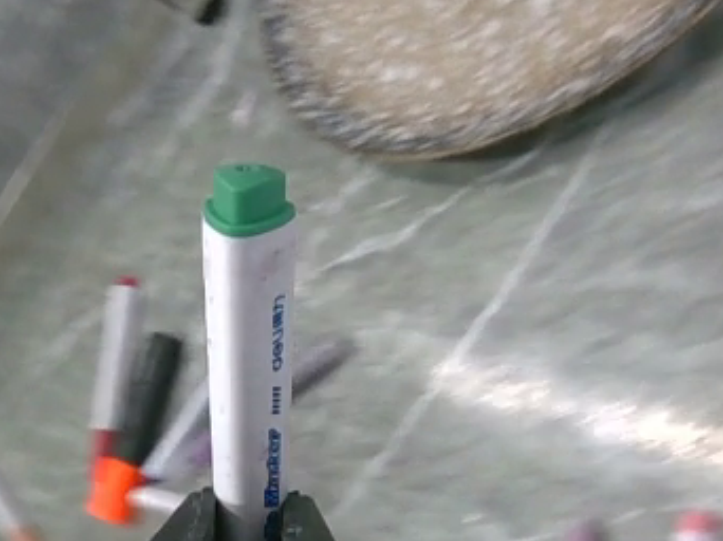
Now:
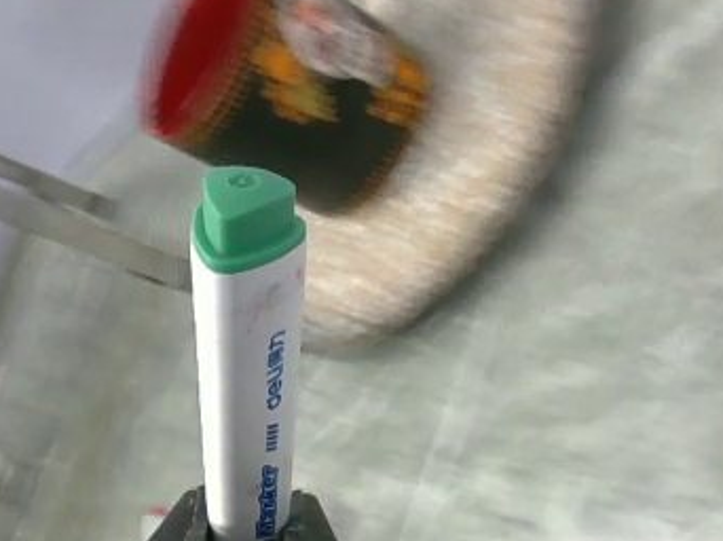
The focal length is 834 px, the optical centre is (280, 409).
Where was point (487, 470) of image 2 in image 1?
[540, 356]
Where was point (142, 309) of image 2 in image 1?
[143, 32]
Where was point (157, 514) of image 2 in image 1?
[124, 282]
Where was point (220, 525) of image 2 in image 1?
moved
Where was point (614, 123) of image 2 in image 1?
out of view
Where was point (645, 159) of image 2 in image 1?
out of view
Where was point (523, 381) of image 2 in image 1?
[610, 267]
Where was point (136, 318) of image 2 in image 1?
[129, 38]
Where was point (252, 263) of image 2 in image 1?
moved
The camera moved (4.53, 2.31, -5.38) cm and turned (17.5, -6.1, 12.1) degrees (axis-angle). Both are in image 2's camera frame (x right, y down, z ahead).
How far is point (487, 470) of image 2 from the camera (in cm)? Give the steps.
Same point in image 1: (540, 356)
Lens distortion: small
With the camera's turn undone = (540, 356) rotated by (-17.5, 6.1, -12.1) degrees = (656, 549)
Disparity in x = 656 - 487 = 169 px
Pixels from centre = 656 - 280 = 376 px
Depth = (focal length × move right - pixels from centre × move ahead) / disparity = (834 × 4.53 - 376 × (-5.38)) / 169 = (3778.02 - (-2022.88)) / 169 = 5800.9 / 169 = 34.3 cm
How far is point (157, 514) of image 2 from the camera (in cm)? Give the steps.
Same point in image 1: (124, 282)
Lens distortion: small
With the camera's turn undone = (124, 282) rotated by (-17.5, 6.1, -12.1) degrees = (218, 563)
Disparity in x = 218 - 157 = 61 px
Pixels from centre = 218 - 280 = -62 px
Depth = (focal length × move right - pixels from centre × move ahead) / disparity = (834 × 4.53 - (-62) × (-5.38)) / 61 = (3778.02 - 333.56) / 61 = 3444.46 / 61 = 56.5 cm
